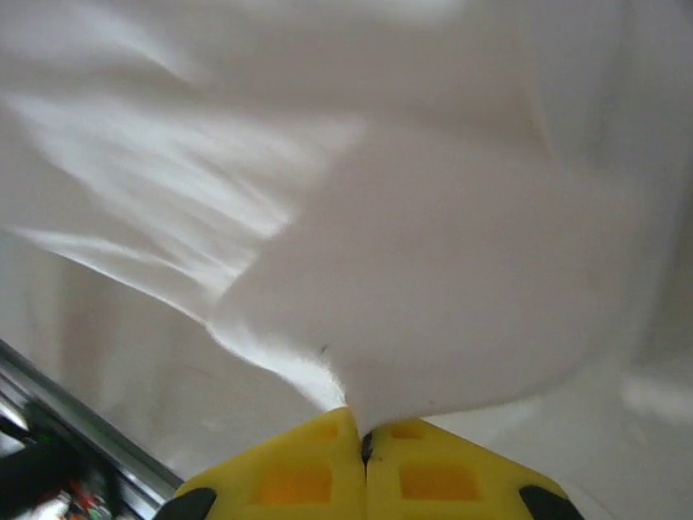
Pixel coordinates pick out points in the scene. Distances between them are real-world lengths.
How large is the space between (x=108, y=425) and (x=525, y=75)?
41.3 cm

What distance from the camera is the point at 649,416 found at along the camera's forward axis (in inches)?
5.30

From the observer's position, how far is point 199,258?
0.22 m

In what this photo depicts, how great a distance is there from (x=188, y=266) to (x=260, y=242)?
0.05 metres

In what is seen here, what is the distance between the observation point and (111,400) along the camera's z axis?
386 millimetres

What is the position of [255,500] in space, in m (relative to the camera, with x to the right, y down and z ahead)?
(-0.012, 0.032, 0.065)

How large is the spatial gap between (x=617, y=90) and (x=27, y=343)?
563 mm

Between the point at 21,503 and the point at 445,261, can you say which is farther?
the point at 21,503

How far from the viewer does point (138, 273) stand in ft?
0.82

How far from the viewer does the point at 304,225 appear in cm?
17.5

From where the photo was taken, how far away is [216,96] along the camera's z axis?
186 millimetres

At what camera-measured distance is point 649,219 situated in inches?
4.84

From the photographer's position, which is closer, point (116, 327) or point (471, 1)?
point (471, 1)

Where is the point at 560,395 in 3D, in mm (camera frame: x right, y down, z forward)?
(67, 42, 150)

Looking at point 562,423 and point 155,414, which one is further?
point 155,414

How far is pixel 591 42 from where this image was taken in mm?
119

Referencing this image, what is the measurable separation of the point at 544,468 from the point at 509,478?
0.11 meters

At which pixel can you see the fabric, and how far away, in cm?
(462, 276), 14.3 cm
